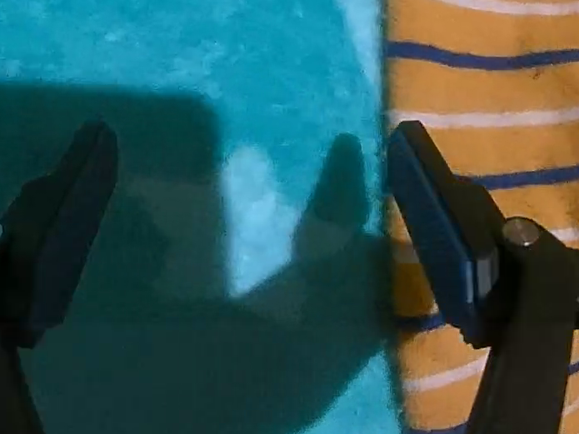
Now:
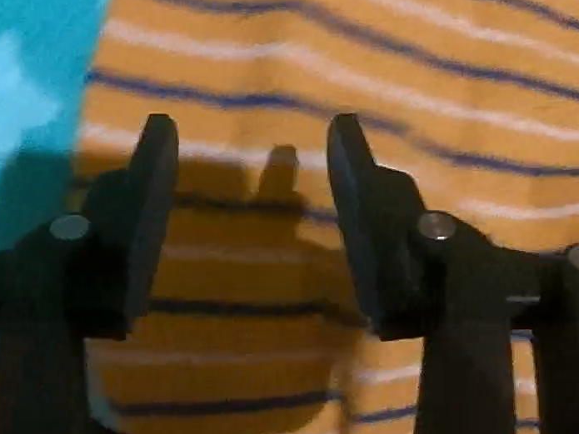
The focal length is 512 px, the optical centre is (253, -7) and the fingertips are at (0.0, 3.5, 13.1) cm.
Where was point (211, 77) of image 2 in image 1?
[531, 151]
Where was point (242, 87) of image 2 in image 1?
[567, 156]
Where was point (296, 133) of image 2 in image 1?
out of view
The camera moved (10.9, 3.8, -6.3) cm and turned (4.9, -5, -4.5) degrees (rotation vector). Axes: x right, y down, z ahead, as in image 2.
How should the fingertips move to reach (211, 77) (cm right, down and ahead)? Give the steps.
In image 1: (531, 151)
Lens distortion: too large to triangulate
Estimated depth: about 19.1 cm
Right of the camera = (x - centre x) * depth / focal length = (211 - 253) * 19.1 / 512 = -1.6 cm
Down from the camera = (y - centre y) * depth / focal length = (77 - (-7)) * 19.1 / 512 = 3.1 cm
Offset = (right, down, depth) - fingertips = (-1.6, 3.1, 19.1) - (0.0, 3.5, 13.1) = (-1.6, -0.4, 6.0) cm
Between the fingers? no
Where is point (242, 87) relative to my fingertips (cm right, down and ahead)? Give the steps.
In image 1: (567, 156)
Lens distortion: too large to triangulate
Estimated depth: about 18.6 cm
Right of the camera = (x - centre x) * depth / focal length = (242 - 253) * 18.6 / 512 = -0.4 cm
Down from the camera = (y - centre y) * depth / focal length = (87 - (-7)) * 18.6 / 512 = 3.4 cm
Offset = (right, down, depth) - fingertips = (-0.4, 3.4, 18.6) - (0.0, 3.5, 13.1) = (-0.4, -0.1, 5.5) cm
Between the fingers? no
